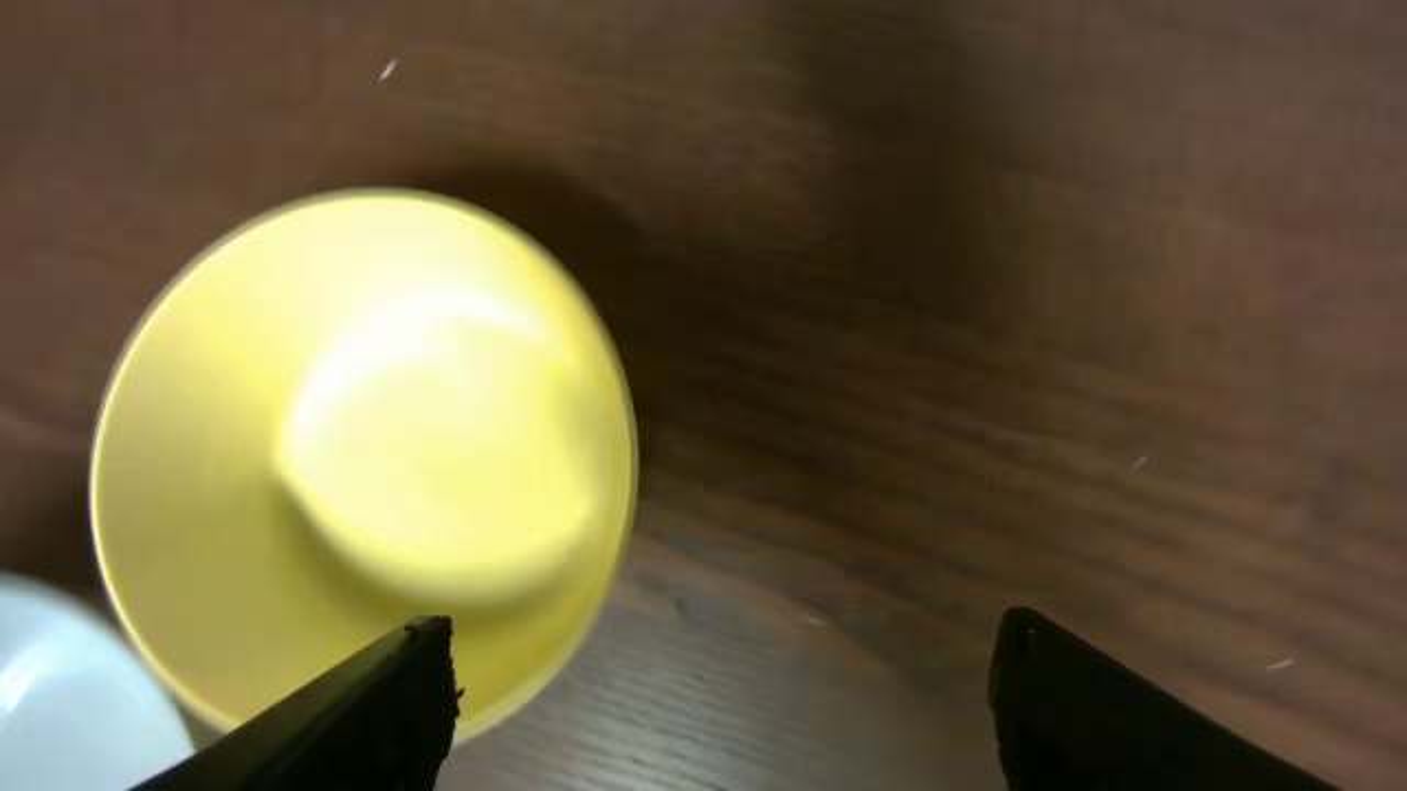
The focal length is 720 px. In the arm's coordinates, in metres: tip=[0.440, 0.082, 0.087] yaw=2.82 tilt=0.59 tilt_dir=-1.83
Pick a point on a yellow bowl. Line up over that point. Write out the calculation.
Yellow bowl: at (256, 589)
Going straight down, the gripper lands at: (719, 573)
Gap right in the image ≈ -0.112 m
Gap up in the image ≈ -0.005 m
Image right, in the arm's axes = (cos(yaw), sin(yaw)) = (cos(2.82), sin(2.82)) = (-0.949, 0.316)
Image up, in the arm's axes = (-sin(yaw), cos(yaw)) = (-0.316, -0.949)
Move = gap right × image right + gap up × image up = -0.112 × (-0.949, 0.316) + (-0.005) × (-0.316, -0.949) = (0.108, -0.031) m
Target = tip + move = (0.440, 0.082) + (0.108, -0.031) = (0.548, 0.051) m
Distance to move = √(0.108² + (-0.031)²) = 0.112 m
Lined up before the move (within 0.02 m)? 0.112 ≥ 0.02, so no
